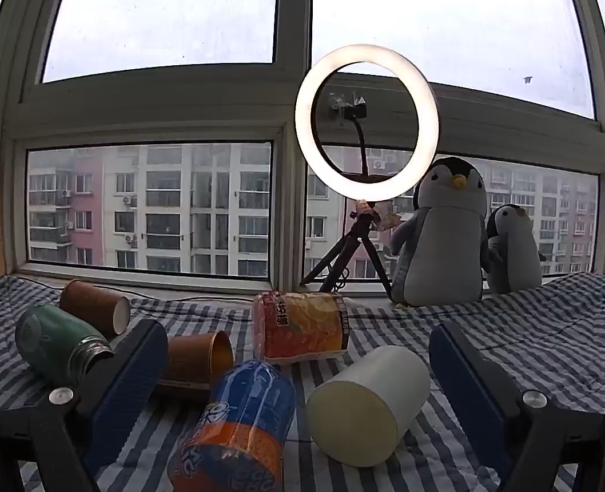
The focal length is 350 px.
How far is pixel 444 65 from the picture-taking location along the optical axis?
68.9 centimetres

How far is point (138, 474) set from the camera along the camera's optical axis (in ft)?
0.627

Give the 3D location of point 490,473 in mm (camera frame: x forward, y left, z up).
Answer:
(193, -139, -171)

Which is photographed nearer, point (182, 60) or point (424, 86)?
point (424, 86)

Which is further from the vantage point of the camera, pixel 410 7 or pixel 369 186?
pixel 410 7

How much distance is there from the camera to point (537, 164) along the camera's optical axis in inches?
27.26

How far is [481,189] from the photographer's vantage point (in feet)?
1.991

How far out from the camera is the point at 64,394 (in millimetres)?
68

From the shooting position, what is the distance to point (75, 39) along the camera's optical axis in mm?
605

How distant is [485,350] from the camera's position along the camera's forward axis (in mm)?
414

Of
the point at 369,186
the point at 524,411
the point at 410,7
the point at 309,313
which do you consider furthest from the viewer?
the point at 410,7

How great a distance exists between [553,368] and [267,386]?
345mm

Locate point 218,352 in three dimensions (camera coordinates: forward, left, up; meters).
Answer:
(0.316, 0.078, -0.100)

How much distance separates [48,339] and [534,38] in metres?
1.165

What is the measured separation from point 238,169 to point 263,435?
1.971ft

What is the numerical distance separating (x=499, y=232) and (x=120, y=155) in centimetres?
83.6

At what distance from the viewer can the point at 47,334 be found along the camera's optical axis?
0.867 feet

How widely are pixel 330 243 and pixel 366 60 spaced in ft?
1.227

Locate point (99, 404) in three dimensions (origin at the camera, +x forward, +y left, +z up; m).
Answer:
(0.069, 0.049, -0.039)

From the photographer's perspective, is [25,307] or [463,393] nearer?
[463,393]

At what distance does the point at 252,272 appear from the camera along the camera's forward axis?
2.467ft

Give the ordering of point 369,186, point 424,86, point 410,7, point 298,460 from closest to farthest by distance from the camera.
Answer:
point 298,460, point 424,86, point 369,186, point 410,7

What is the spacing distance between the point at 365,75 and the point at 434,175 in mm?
232
